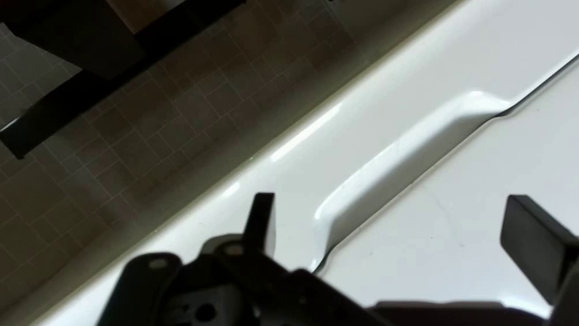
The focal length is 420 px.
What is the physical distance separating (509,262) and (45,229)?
1.132 m

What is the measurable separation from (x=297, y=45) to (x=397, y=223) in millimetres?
995

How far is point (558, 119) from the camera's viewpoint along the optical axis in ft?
0.922

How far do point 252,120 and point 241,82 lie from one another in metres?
0.108

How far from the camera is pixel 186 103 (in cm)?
115.0

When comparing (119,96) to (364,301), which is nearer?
(364,301)

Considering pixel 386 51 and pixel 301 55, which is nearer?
pixel 386 51

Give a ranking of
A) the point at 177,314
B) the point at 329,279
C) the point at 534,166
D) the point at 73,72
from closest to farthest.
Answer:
the point at 177,314 < the point at 329,279 < the point at 534,166 < the point at 73,72

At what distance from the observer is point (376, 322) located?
78 millimetres

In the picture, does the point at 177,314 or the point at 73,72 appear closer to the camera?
the point at 177,314

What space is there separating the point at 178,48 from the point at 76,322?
99.3 cm

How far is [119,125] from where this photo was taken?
1.122 meters

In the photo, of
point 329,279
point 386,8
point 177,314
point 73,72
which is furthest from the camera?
point 73,72

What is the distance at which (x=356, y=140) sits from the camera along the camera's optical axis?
0.849 feet

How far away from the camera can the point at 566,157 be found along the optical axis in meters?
0.285

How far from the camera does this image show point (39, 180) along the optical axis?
109.7 centimetres

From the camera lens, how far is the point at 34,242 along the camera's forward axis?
43.59 inches

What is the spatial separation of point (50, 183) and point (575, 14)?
1156 millimetres

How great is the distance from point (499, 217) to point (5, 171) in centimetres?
116.2

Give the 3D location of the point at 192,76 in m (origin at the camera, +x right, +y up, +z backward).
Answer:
(-0.259, 0.231, -1.146)

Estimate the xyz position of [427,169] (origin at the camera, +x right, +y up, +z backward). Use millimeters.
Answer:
(90, -5, -275)

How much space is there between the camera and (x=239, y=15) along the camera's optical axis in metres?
1.152

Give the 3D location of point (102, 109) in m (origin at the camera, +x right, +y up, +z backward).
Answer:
(-0.478, 0.138, -1.111)
